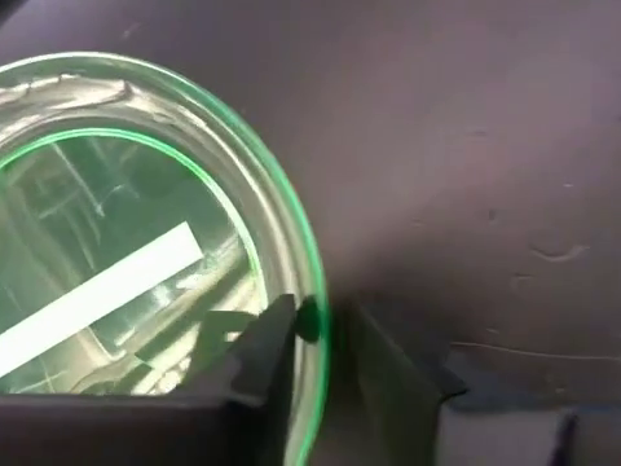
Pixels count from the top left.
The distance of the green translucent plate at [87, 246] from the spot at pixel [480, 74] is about 12.6 cm.
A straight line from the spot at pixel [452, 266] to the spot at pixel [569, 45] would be 6.6 cm long.
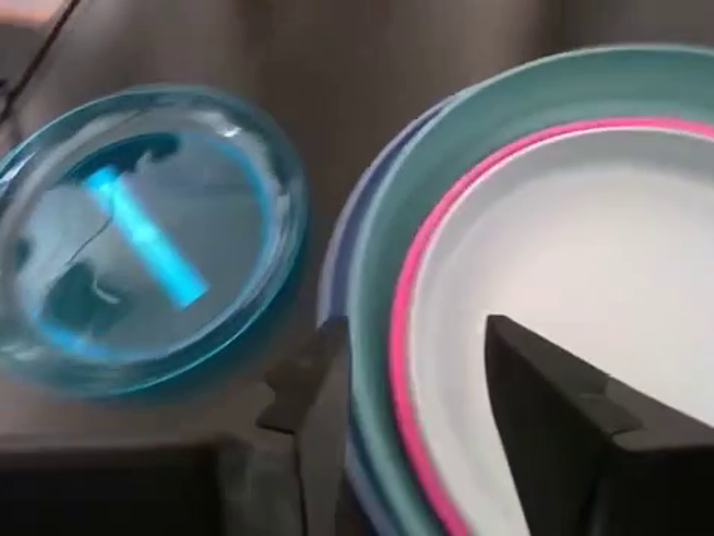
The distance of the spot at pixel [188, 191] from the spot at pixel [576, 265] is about 18.8 cm.
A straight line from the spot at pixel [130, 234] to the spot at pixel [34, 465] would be 22.2 cm long.
